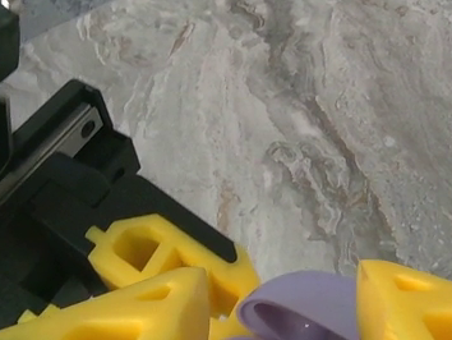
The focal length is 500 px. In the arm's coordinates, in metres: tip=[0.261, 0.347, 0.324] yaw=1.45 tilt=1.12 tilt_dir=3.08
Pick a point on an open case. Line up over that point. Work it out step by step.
Open case: pixel (305, 312)
Going straight down, the gripper lands at: (292, 314)
Gap right in the picture ≈ 0.003 m
Gap up in the picture ≈ 0.000 m
Picture right, in the arm's axes = (cos(yaw), sin(yaw)) = (cos(1.45), sin(1.45)) = (0.121, 0.993)
Picture up, in the arm's axes = (-sin(yaw), cos(yaw)) = (-0.993, 0.121)
Move = gap right · picture right + gap up · picture up = 0.003 · (0.121, 0.993) + 0.000 · (-0.993, 0.121) = (0.000, 0.003) m
New position = tip + move = (0.261, 0.347) + (0.000, 0.003) = (0.261, 0.350) m
Length of the move = √(0.000² + 0.003²) = 0.003 m
Lined up before the move (within 0.02 m)? 0.003 < 0.02, so yes
